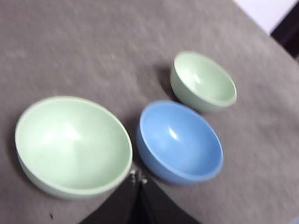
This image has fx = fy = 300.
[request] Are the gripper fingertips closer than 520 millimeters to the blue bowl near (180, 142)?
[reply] Yes.
